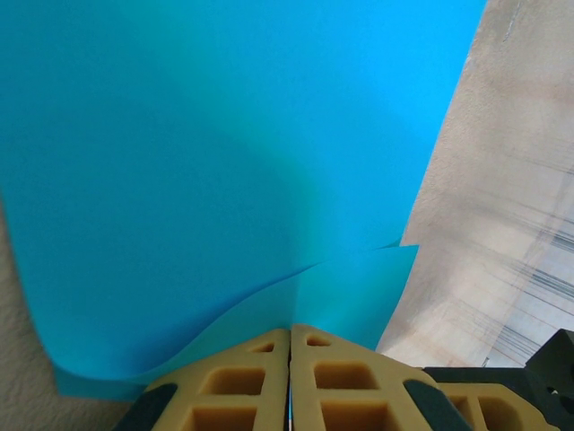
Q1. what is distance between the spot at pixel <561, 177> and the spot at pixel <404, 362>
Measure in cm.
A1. 26.2

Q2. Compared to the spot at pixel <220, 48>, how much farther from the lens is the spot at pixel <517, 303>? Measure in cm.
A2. 54.9

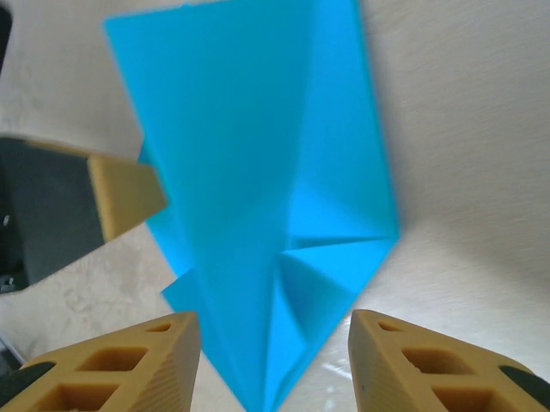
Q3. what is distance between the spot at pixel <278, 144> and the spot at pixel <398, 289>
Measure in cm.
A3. 7.4

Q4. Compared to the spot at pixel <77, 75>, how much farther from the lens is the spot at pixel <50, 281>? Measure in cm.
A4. 7.8

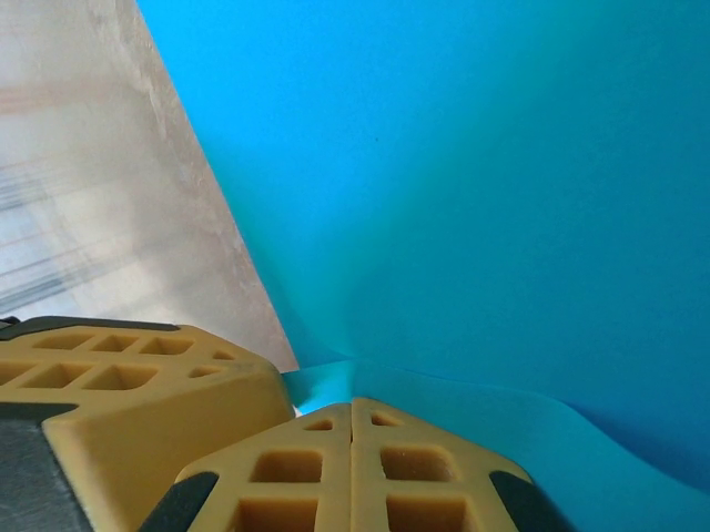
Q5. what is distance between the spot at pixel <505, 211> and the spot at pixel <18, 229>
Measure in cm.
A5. 62.5

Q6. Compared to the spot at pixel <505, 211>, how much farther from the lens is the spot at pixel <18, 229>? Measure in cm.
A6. 46.6

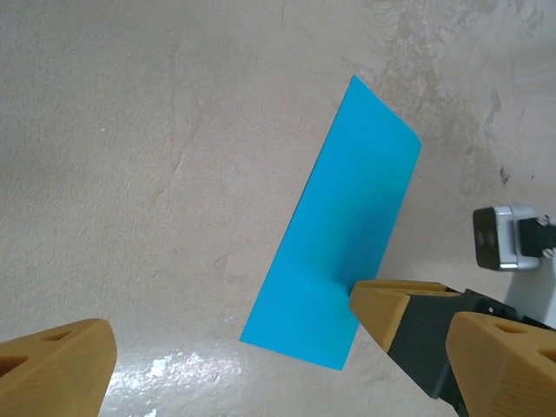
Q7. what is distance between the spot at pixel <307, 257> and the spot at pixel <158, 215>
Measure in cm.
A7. 10.7

